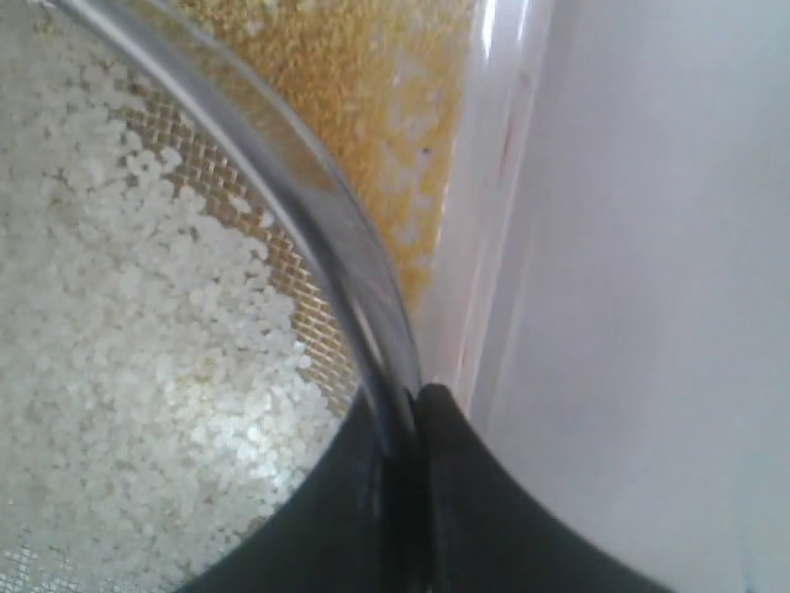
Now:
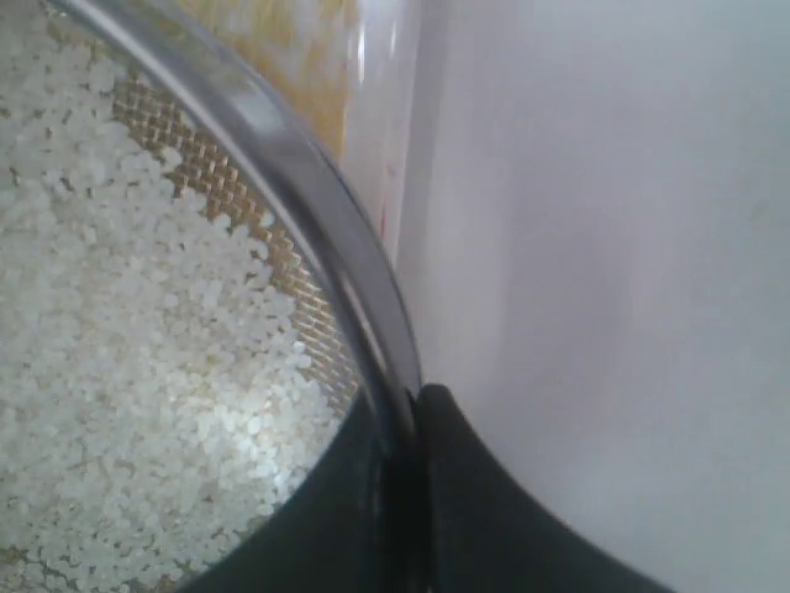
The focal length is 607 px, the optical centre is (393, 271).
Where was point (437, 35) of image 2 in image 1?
out of view
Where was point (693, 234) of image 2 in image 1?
out of view
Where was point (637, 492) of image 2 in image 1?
[739, 443]
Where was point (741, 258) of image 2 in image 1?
out of view
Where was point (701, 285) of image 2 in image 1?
out of view
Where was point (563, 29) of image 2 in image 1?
out of view
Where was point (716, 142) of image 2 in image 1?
out of view
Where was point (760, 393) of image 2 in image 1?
out of view
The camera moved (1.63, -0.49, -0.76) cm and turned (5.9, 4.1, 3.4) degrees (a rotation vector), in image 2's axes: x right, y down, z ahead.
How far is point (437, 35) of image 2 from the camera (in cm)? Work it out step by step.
Match in image 1: out of view, so can't triangulate
Depth by eye ≈ 16.2 cm
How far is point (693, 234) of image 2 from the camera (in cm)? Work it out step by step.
Match in image 1: out of view, so can't triangulate
Depth by eye ≈ 17.0 cm
